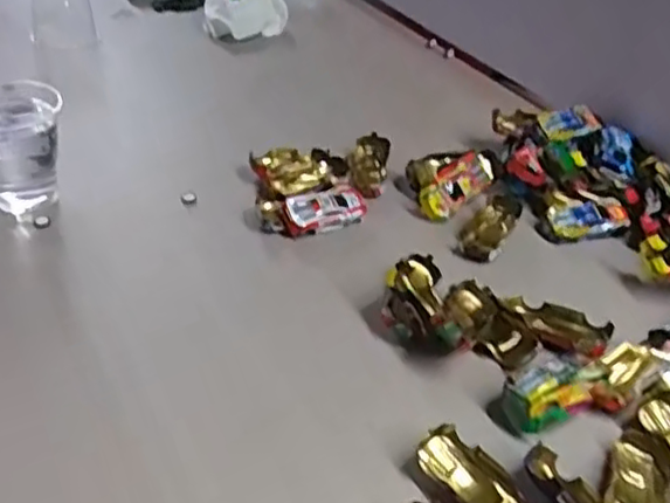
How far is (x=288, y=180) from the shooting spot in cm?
57.0

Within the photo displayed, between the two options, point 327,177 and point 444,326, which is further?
point 327,177

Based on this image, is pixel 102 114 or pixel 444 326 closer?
pixel 444 326

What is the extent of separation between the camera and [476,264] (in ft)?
1.717

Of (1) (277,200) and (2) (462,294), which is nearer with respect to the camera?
(2) (462,294)

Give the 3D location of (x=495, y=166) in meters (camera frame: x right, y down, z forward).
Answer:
(0.122, -0.065, 0.593)

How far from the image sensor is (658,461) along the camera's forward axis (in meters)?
0.403

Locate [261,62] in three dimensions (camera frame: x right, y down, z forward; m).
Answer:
(-0.071, -0.182, 0.738)

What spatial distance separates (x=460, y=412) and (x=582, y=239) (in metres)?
0.194

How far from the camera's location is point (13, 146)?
504mm

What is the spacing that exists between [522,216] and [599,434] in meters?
0.180

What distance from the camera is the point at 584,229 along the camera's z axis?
55.1 cm

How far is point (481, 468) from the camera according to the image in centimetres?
38.6

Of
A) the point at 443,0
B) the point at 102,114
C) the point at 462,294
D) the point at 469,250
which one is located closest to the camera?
the point at 462,294

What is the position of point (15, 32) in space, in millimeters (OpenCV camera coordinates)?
(-311, -214, 736)

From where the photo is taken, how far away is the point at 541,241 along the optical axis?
54.4 centimetres

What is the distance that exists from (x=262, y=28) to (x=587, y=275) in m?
0.414

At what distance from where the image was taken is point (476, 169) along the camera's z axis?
1.870 ft

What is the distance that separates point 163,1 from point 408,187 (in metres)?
0.393

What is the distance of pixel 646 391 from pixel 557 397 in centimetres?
5.5

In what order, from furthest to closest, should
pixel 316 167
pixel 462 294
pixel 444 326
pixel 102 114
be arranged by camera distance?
1. pixel 102 114
2. pixel 316 167
3. pixel 462 294
4. pixel 444 326

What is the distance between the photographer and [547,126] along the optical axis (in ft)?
1.943

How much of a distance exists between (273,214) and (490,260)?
0.497 feet
